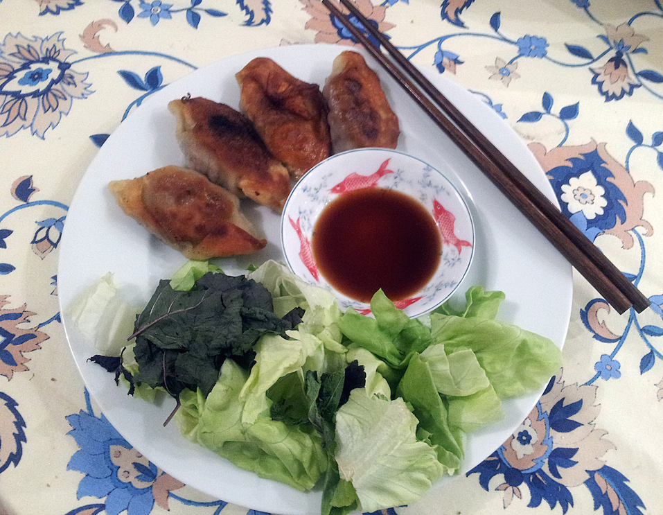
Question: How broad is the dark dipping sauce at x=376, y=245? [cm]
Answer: 6.5

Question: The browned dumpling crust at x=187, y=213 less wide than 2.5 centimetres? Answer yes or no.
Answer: no

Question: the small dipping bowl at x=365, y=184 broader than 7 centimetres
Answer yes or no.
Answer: yes

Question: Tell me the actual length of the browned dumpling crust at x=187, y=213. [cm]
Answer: 8.0

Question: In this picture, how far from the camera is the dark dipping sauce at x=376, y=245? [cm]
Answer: 29.3

